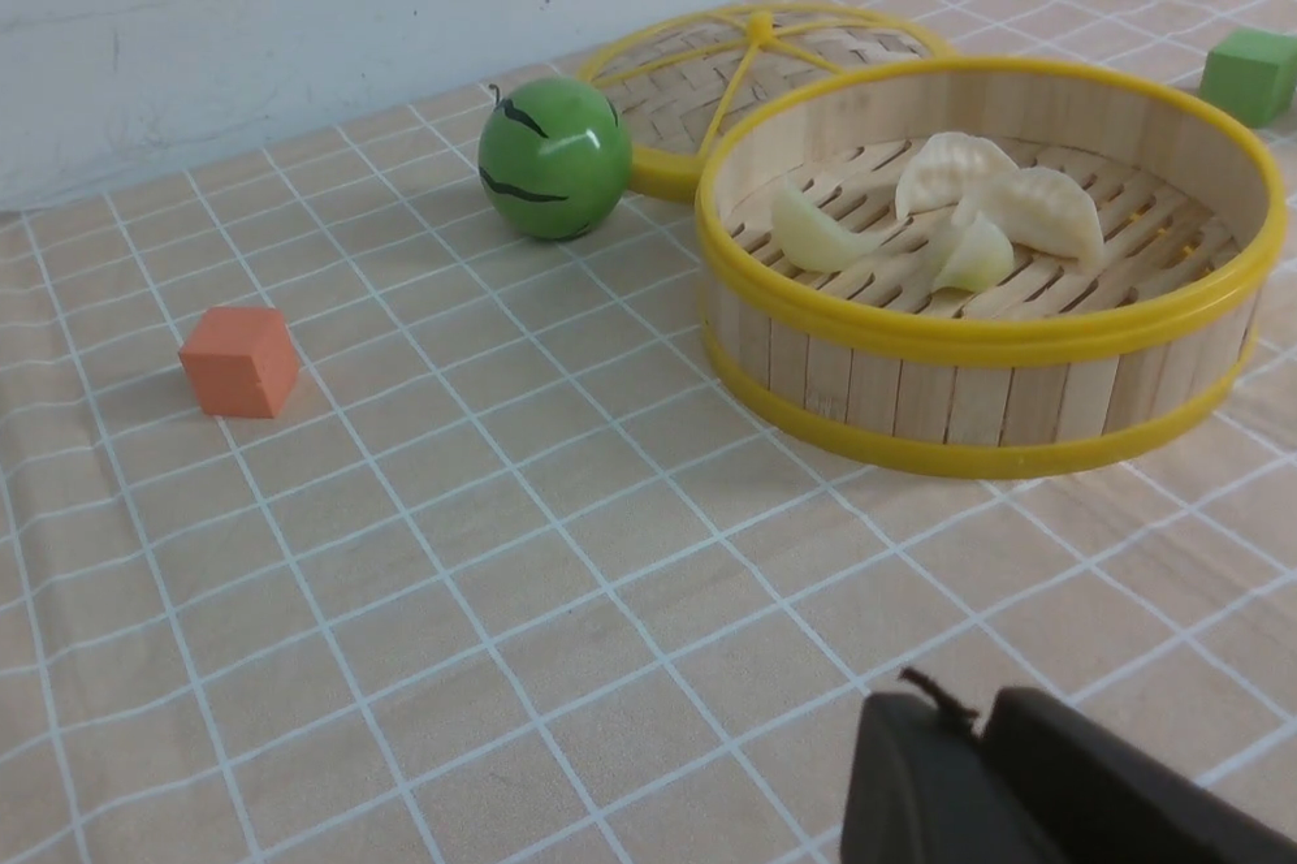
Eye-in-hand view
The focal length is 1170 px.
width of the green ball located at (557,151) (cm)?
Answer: 7.5 centimetres
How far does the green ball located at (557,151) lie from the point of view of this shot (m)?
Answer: 0.557 metres
